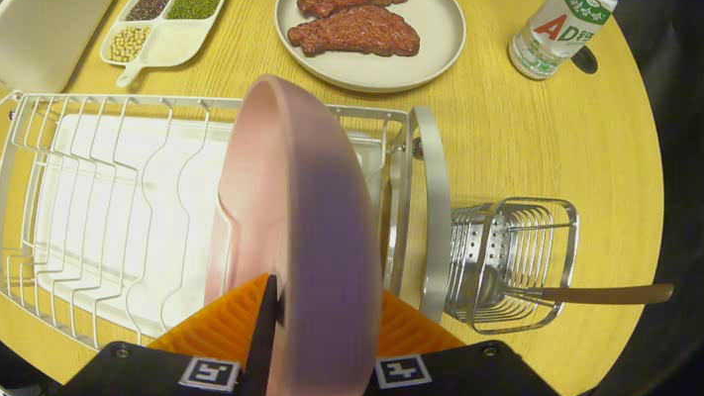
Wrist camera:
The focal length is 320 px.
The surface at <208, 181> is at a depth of 265 millimetres.
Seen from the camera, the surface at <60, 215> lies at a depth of 249 millimetres.
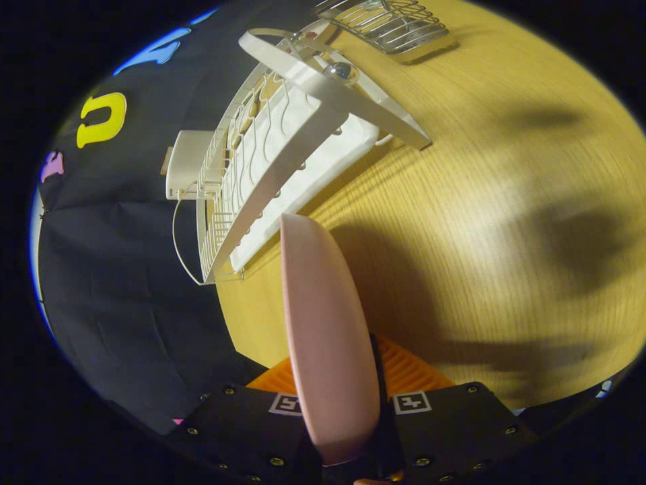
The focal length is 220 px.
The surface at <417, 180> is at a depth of 126 millimetres.
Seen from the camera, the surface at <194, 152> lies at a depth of 465 millimetres.
